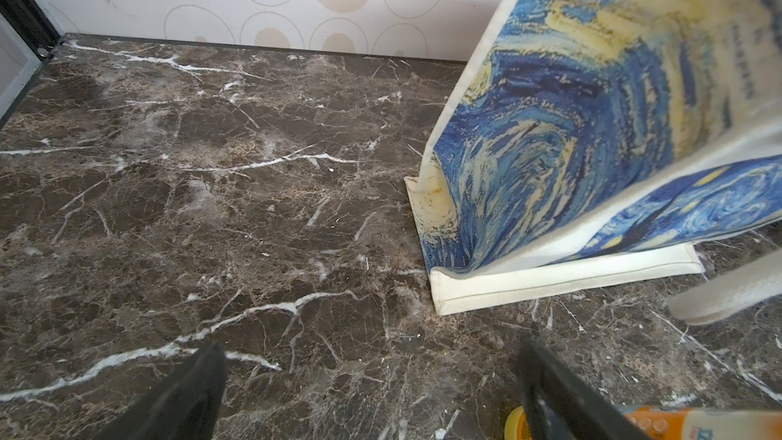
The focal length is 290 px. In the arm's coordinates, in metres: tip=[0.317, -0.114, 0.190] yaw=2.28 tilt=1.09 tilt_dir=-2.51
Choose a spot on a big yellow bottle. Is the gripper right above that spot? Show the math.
Big yellow bottle: at (683, 429)
Going straight down, the gripper lands at: (337, 390)
Error right in the image ≈ 0.146 m
Error up in the image ≈ -0.020 m
Image right, in the arm's axes = (cos(yaw), sin(yaw)) = (cos(2.28), sin(2.28)) = (-0.651, 0.759)
Image up, in the arm's axes = (-sin(yaw), cos(yaw)) = (-0.759, -0.651)
Move = error right × image right + error up × image up = 0.146 × (-0.651, 0.759) + (-0.020) × (-0.759, -0.651) = (-0.080, 0.124) m
New position = tip + move = (0.317, -0.114) + (-0.080, 0.124) = (0.237, 0.010) m
Distance to move = √((-0.080)² + 0.124²) = 0.148 m
Lined up (within 0.02 m)? 0.148 ≥ 0.02, so no
